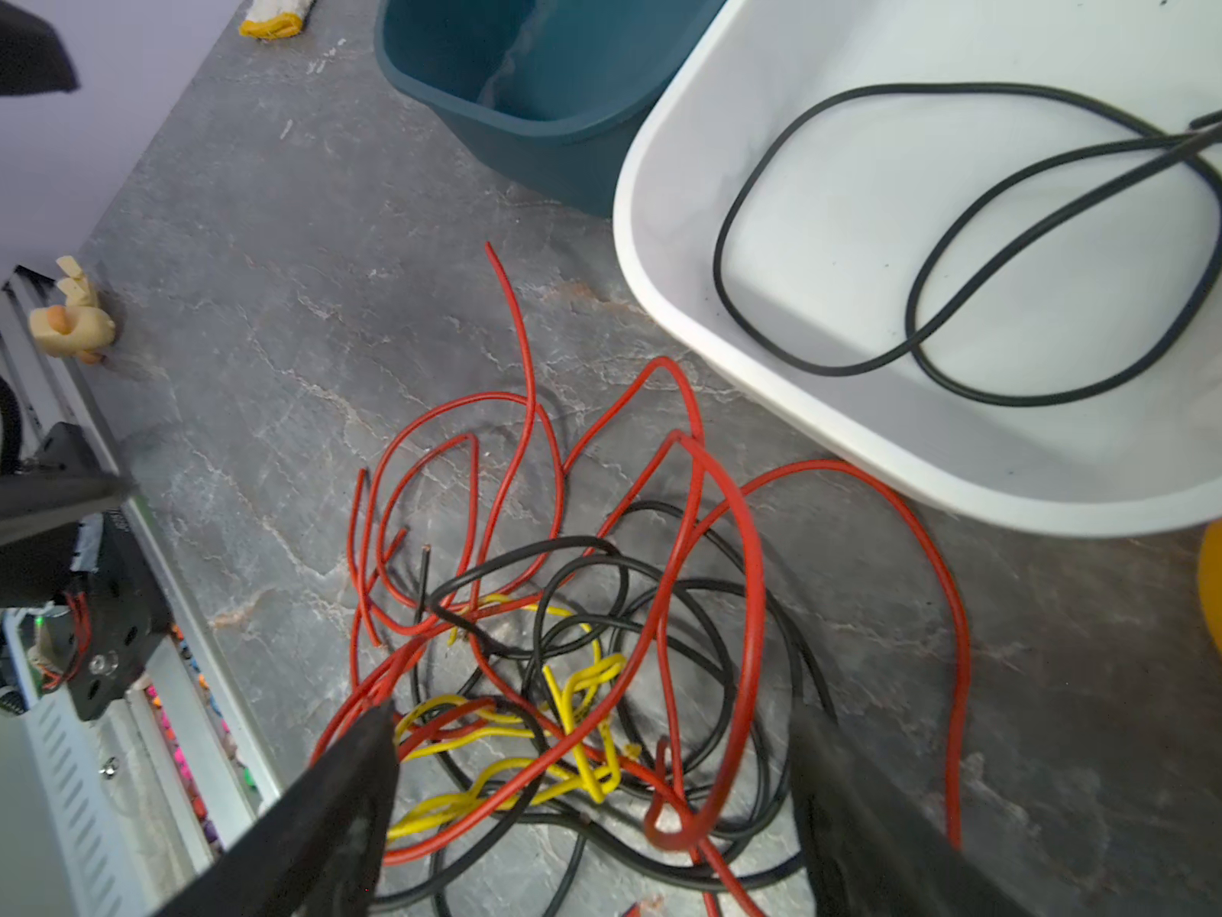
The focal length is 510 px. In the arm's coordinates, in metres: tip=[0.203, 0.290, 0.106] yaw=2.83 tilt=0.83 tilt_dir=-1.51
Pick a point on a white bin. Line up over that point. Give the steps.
White bin: pixel (1186, 55)
Spot straight below the gripper: (688, 671)
Offset right in the picture ≈ 0.174 m
Offset up in the picture ≈ 0.178 m
Picture right, in the arm's axes = (cos(yaw), sin(yaw)) = (cos(2.83), sin(2.83)) = (-0.952, 0.307)
Picture up, in the arm's axes = (-sin(yaw), cos(yaw)) = (-0.307, -0.952)
Move = offset right × picture right + offset up × picture up = 0.174 × (-0.952, 0.307) + 0.178 × (-0.307, -0.952) = (-0.220, -0.116) m
New position = tip + move = (0.203, 0.290) + (-0.220, -0.116) = (-0.017, 0.174) m
Distance to move = √((-0.220)² + (-0.116)²) = 0.249 m
Lined up before moving (within 0.02 m)? 0.249 ≥ 0.02, so no
